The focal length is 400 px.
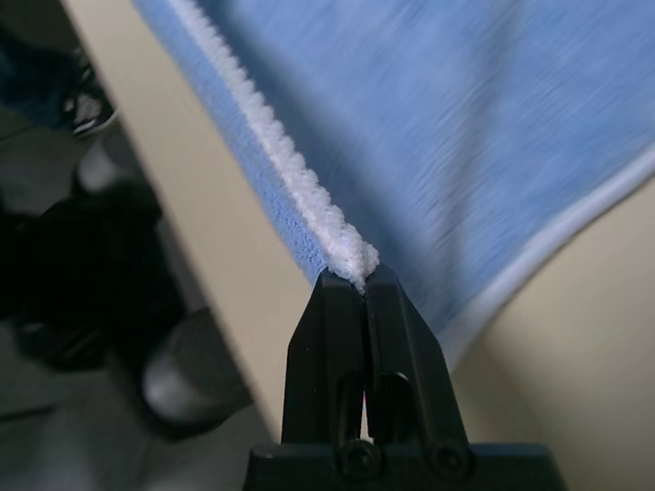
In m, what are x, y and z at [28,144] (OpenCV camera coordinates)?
(-1.078, -0.369, 1.461)

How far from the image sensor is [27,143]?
146.3cm

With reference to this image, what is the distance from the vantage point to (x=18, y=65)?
122.4 centimetres

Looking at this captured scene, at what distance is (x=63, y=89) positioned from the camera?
1324 millimetres

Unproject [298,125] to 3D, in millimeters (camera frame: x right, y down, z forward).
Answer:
(-12, -61, 205)

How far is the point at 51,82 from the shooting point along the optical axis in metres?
1.300

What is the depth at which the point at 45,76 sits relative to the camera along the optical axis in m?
1.286

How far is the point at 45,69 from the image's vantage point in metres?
1.286

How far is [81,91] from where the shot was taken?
4.403ft

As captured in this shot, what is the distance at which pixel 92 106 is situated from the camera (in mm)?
1332

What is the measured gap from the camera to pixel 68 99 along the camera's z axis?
1.329m

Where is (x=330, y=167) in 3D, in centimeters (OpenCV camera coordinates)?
(0.4, -3.8, 19.6)
